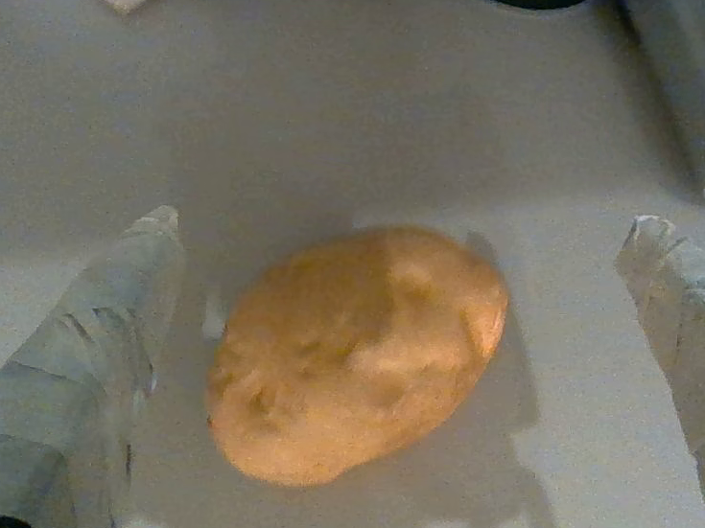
In this photo, does the potato at 358,353 lie less than 0.1 meters from the point the shot was taken from? Return a boolean.
false
whether point 542,377 is farther from the viewer than point 537,37
Return a boolean.
false
How far do you reckon point 542,377 is from the potato at 358,353?
0.087 meters
What's the range from the camera to point 512,416?
0.225 meters
Measure the straight-line distance from point 476,235 to point 537,37.
0.113 meters
